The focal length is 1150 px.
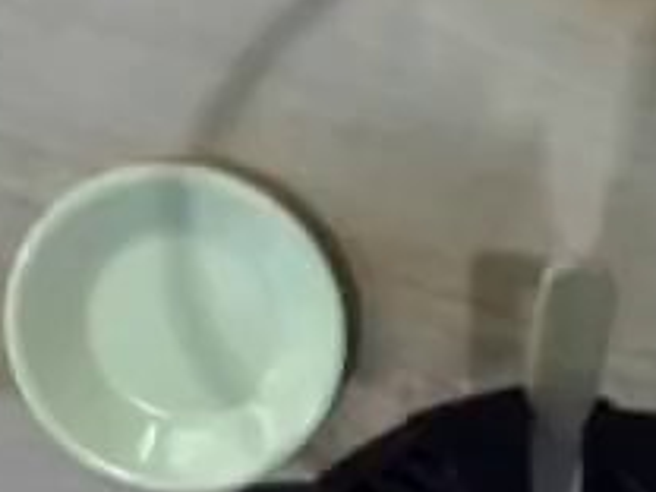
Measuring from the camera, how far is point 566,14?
267mm

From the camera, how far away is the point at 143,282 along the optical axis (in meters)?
0.288

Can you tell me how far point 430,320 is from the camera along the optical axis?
0.284 m

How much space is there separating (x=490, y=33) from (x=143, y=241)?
9.5cm

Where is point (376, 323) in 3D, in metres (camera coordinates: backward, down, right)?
(-0.286, 0.019, 0.012)

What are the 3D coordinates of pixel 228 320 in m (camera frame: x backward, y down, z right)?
(-0.287, 0.018, -0.023)

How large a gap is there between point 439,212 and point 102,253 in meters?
0.080

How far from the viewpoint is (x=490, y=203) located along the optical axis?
0.909ft

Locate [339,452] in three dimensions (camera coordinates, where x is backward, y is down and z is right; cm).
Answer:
(-29.4, 5.2, 0.3)

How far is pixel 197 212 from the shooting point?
0.280 m

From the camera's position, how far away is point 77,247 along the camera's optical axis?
285mm

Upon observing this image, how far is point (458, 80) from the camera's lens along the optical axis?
0.273 m

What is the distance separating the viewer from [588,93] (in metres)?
0.269

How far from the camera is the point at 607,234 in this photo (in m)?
0.274
